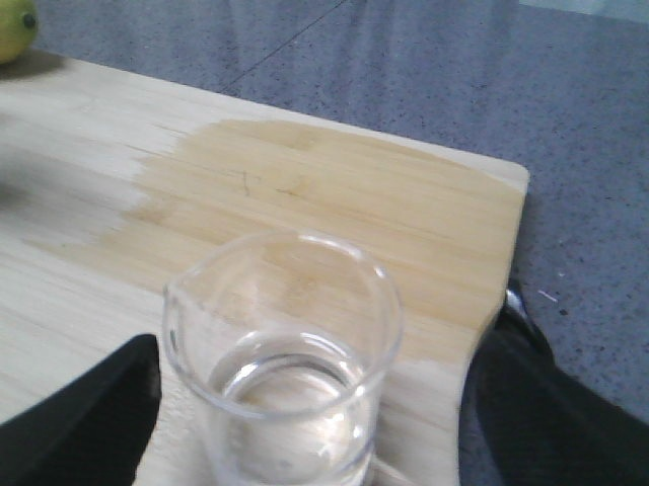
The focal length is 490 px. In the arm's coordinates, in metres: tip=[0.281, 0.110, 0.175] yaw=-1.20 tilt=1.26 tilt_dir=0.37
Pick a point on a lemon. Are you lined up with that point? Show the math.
Lemon: pixel (18, 24)
Where the gripper would land if lowered vertically: (332, 402)
Gap right in the image: about -0.180 m
Gap up in the image: about 0.245 m
Image right, in the arm's axes = (cos(yaw), sin(yaw)) = (cos(-1.20), sin(-1.20)) = (0.362, -0.932)
Image up, in the arm's axes = (-sin(yaw), cos(yaw)) = (0.932, 0.362)
Move = gap right * image right + gap up * image up = -0.180 * (0.362, -0.932) + 0.245 * (0.932, 0.362) = (0.163, 0.256) m
Target = tip + move = (0.281, 0.110) + (0.163, 0.256) = (0.444, 0.366) m
Distance to move = sqrt(0.163^2 + 0.256^2) = 0.303 m
Lined up (within 0.02 m)? 0.303 >= 0.02, so no
